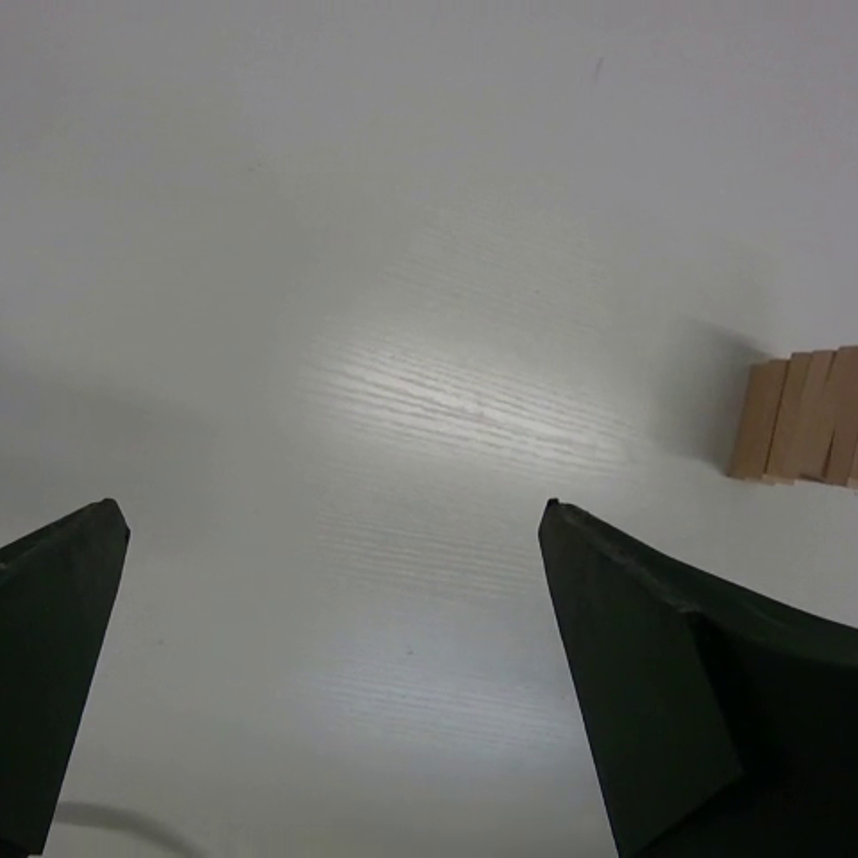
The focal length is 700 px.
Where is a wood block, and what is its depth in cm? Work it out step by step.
Pixel: (765, 379)
Opposite edges: (745, 478), (770, 361)
Apparent size = sqrt((770 - 745)^2 + (478 - 361)^2) = 120 px
Physical size: about 7.4 cm
Distance from the camera = focal length * physical size / apparent size = 700 * 7.4 / 120 = 43.2 cm
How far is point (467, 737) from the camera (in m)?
0.419
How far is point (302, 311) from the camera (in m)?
0.377
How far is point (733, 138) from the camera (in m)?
0.428
